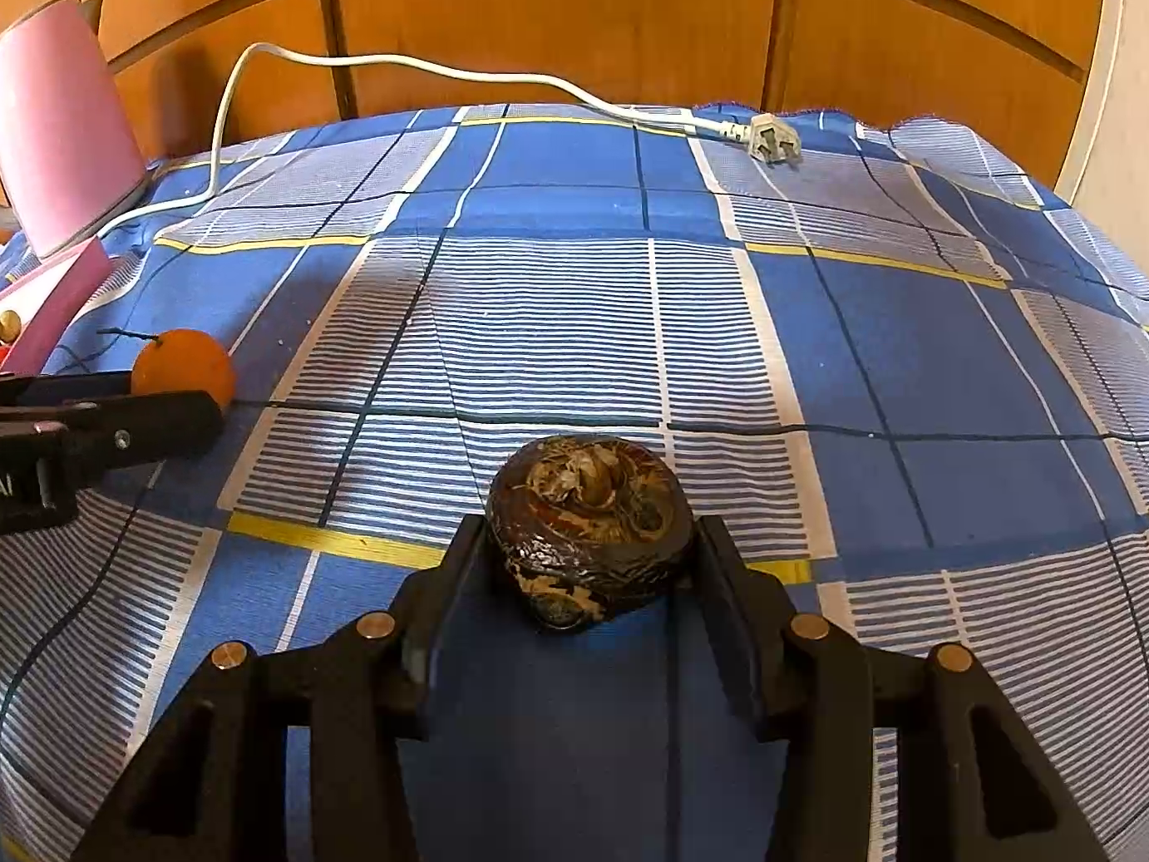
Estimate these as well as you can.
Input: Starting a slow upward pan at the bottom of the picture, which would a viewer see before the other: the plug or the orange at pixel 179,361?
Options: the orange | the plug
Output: the orange
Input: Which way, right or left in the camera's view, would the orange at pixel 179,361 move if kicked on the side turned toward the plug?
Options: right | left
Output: left
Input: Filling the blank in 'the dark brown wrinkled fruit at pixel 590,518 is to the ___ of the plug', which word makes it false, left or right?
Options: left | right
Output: right
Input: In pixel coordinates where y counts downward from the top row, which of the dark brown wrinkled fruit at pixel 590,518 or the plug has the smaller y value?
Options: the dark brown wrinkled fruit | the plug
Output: the plug
